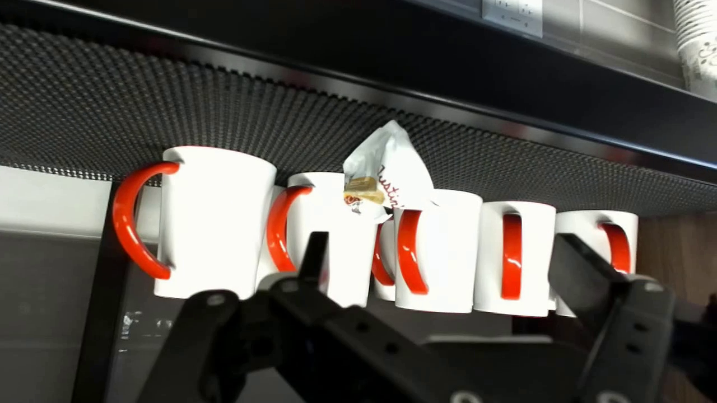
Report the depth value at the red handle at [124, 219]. Roughly 25.5cm
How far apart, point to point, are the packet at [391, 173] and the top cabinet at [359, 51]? Roughly 7.5cm
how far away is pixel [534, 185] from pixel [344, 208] Roughly 15.9cm
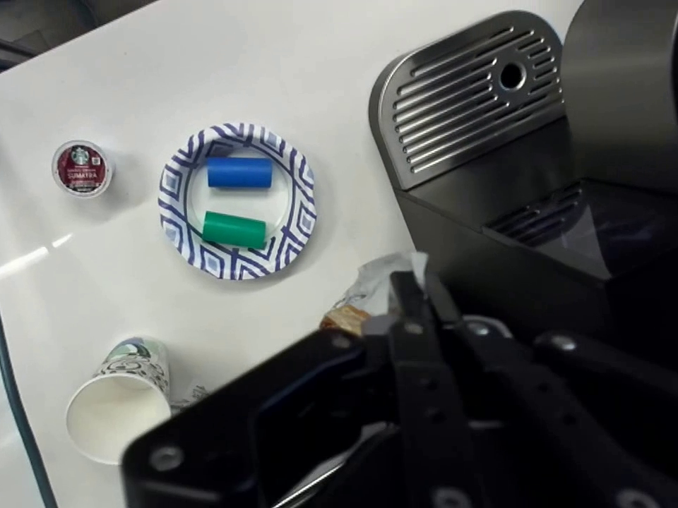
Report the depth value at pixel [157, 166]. Roughly 50.0cm
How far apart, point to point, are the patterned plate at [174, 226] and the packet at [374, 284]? Roughly 35.7cm
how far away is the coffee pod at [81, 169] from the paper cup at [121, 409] Roughly 23.8cm
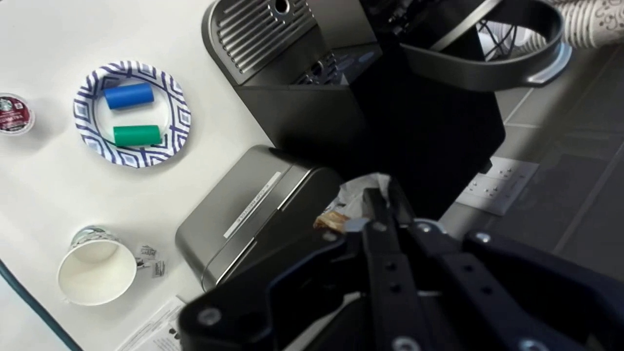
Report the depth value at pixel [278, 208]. Roughly 47.2cm
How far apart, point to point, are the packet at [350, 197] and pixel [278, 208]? Roughly 30.8cm
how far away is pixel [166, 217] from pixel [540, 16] Roughly 58.2cm
